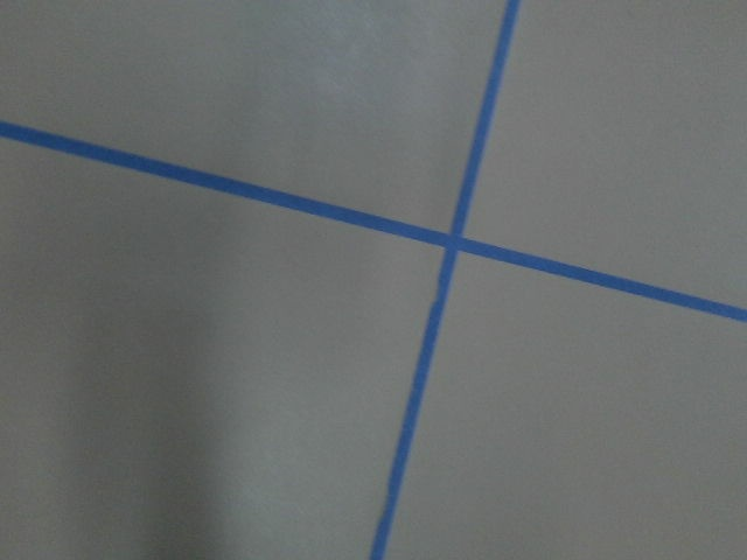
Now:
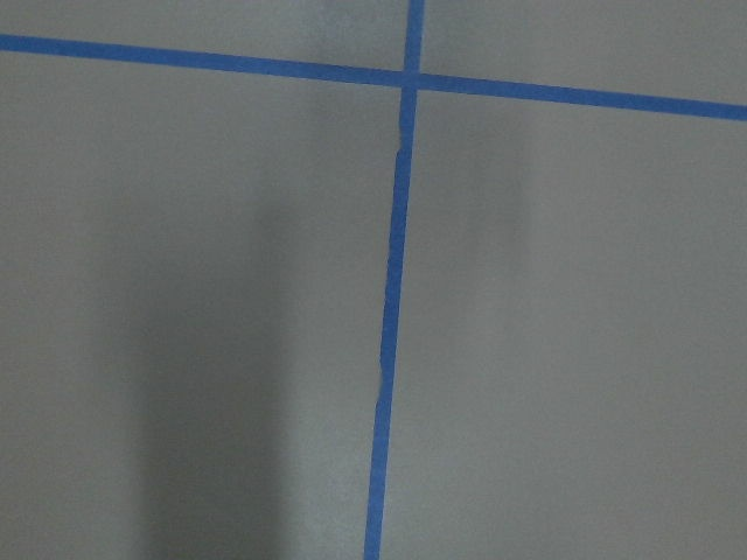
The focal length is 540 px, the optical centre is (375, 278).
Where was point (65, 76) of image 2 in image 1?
[150, 193]
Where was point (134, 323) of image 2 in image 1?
[180, 433]
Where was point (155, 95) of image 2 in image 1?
[233, 223]
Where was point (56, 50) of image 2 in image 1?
[144, 168]
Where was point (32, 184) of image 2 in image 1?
[100, 291]
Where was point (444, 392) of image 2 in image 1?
[451, 521]
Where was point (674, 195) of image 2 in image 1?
[659, 370]
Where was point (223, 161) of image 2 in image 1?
[286, 293]
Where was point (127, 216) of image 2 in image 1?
[189, 332]
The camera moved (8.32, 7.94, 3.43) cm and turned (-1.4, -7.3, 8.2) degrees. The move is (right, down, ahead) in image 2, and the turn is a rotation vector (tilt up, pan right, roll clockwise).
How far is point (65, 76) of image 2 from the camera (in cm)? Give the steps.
In image 1: (150, 193)
Lens distortion: small
Without the rotation = (150, 193) rotated by (1.4, 7.3, -8.2) degrees = (216, 210)
Disparity in x = 216 − 65 = 151 px
Pixels from centre = 216 − 375 = -159 px
Depth = (focal length × move right − pixels from centre × move ahead) / disparity = (540 × 8.32 − (-159) × 3.43) / 151 = (4492.8 − (-545.37)) / 151 = 5038.17 / 151 = 33.4 cm
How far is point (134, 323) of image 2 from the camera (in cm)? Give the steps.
In image 1: (180, 433)
Lens distortion: small
Without the rotation = (180, 433) rotated by (1.4, 7.3, -8.2) degrees = (277, 434)
Disparity in x = 277 − 134 = 143 px
Pixels from centre = 277 − 375 = -98 px
Depth = (focal length × move right − pixels from centre × move ahead) / disparity = (540 × 8.32 − (-98) × 3.43) / 143 = (4492.8 − (-336.14)) / 143 = 4828.94 / 143 = 33.8 cm
